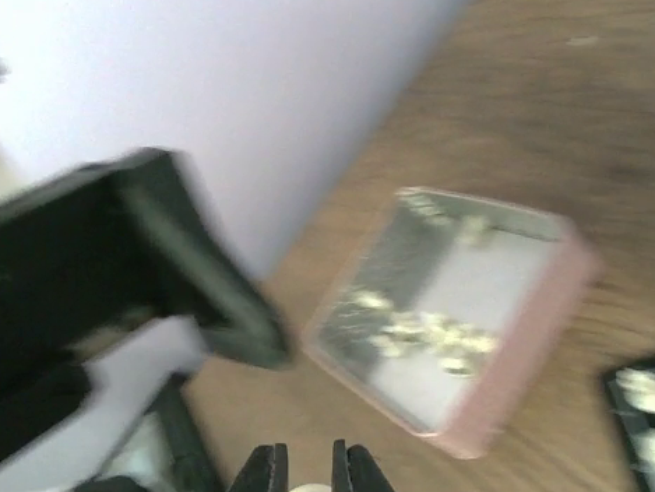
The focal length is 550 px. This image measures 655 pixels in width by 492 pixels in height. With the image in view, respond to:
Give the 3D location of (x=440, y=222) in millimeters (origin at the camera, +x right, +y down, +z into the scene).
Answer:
(104, -21, 512)

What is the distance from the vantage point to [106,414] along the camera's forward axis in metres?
0.714

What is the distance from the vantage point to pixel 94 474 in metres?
0.728

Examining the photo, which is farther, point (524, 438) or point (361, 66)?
point (361, 66)

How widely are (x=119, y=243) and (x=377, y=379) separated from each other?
1.097ft

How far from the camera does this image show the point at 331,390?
0.499 meters

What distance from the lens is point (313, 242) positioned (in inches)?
25.60

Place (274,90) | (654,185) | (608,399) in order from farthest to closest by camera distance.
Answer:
(274,90), (654,185), (608,399)

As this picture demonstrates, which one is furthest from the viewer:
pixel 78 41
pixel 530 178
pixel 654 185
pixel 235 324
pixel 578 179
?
pixel 78 41

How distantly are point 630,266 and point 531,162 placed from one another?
141 mm

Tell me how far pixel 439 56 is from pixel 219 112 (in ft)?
0.887

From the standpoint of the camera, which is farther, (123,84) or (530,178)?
(123,84)

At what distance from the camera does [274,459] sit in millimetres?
81

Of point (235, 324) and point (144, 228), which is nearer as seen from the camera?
point (235, 324)

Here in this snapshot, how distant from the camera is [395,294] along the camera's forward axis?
502 mm

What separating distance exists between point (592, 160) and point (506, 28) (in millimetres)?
236

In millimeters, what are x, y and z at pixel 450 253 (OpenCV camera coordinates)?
(107, 7, 483)

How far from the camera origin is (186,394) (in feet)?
2.215

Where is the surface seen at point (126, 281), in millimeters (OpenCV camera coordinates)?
(-68, 12, 182)

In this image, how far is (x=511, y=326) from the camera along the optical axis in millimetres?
352

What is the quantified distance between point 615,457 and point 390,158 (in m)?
0.398

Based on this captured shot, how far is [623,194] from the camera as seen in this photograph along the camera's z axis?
0.399 m

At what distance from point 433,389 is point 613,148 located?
22.8 cm
